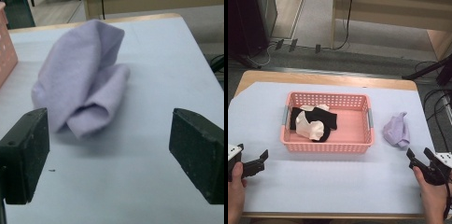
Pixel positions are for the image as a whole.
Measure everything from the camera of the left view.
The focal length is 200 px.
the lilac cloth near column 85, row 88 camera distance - 0.176 m
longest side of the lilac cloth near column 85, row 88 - 0.128 m
